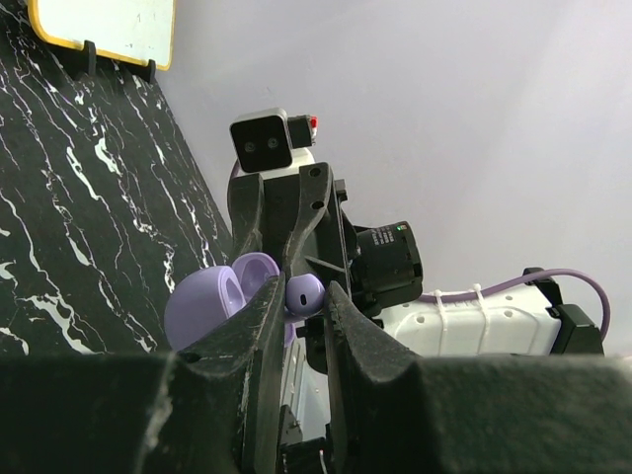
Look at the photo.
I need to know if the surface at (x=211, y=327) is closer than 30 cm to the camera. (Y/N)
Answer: Y
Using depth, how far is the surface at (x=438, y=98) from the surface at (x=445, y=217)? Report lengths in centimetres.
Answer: ~20.2 cm
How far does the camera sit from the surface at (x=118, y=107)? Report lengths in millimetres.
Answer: ~459 mm
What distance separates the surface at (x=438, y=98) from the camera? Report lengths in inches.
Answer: ~24.5 in
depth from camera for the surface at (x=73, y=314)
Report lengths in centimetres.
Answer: ~28.7 cm
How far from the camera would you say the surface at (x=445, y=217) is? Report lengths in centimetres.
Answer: ~68.5 cm
